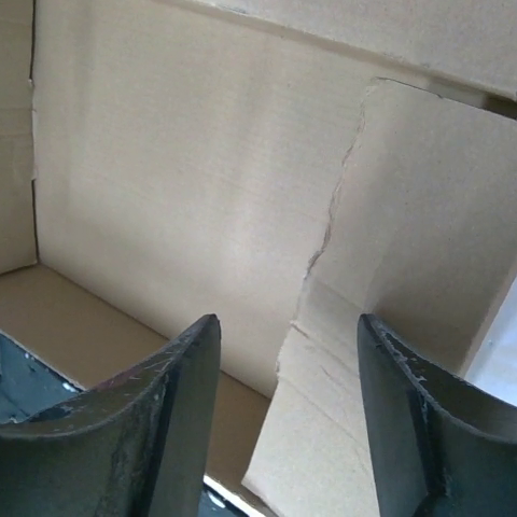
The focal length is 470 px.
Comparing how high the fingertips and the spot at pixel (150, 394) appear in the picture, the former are higher.
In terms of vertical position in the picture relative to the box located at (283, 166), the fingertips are further down.
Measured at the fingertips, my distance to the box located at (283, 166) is 8.7cm.
